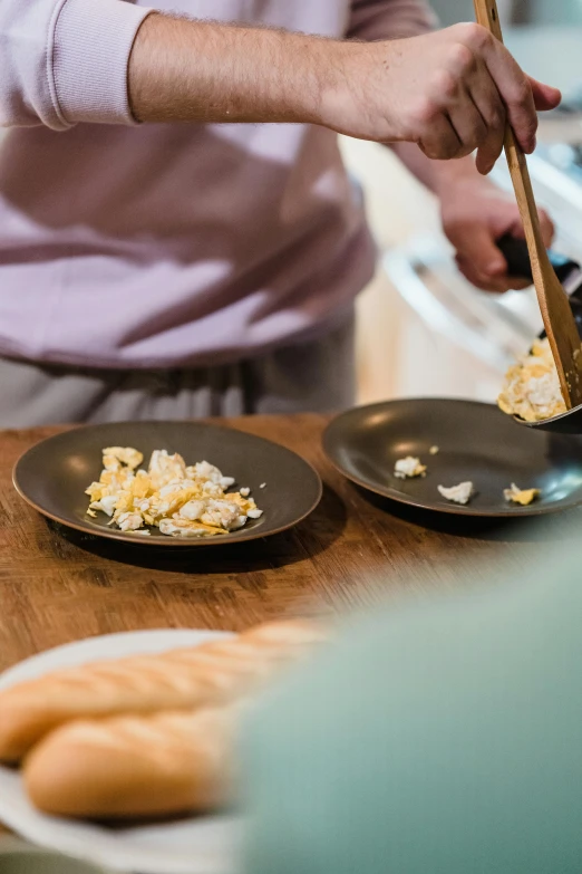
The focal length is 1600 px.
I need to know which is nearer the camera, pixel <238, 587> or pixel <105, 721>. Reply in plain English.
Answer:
Pixel <105, 721>, by the look of it.
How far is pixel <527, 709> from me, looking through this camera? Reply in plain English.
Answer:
0.81 meters or so.
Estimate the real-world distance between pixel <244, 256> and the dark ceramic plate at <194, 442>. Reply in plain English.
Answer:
Roughly 0.23 meters in a straight line.
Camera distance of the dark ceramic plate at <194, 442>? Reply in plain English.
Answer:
I'd say 1.43 meters.
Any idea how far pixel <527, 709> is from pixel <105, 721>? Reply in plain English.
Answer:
That's roughly 0.29 meters.
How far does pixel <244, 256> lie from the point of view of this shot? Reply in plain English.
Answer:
About 1.56 meters from the camera.
